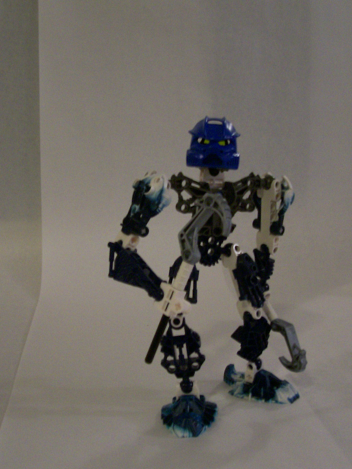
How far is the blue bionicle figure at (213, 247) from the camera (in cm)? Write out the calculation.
Endpoints: (205, 116), (205, 430)
Real span ≈ 21.0 cm
Apparent span = 430 - 116 = 314 px
Focal length ≈ 610 px
Distance from the camera = focal length · real span / apparent span = 610 · 21.0 / 314 = 40.8 cm
